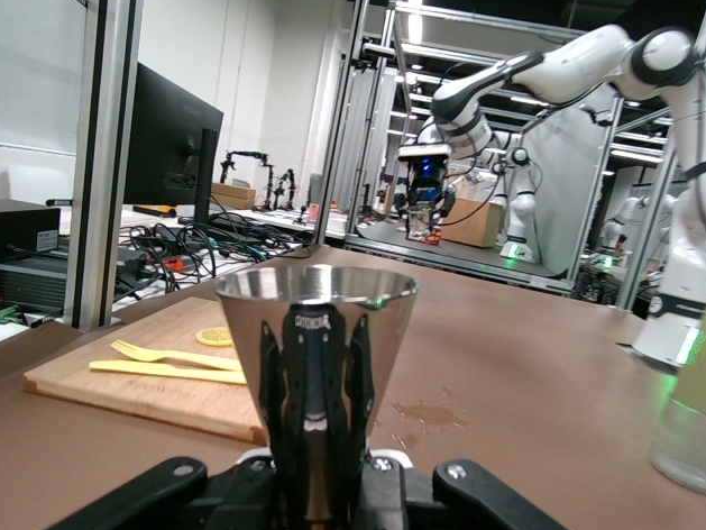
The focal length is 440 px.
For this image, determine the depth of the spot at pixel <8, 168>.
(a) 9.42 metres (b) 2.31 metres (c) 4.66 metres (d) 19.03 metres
(b)
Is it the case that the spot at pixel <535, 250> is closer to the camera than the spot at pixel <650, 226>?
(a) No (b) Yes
(a)
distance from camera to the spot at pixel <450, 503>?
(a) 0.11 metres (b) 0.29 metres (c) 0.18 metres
(a)
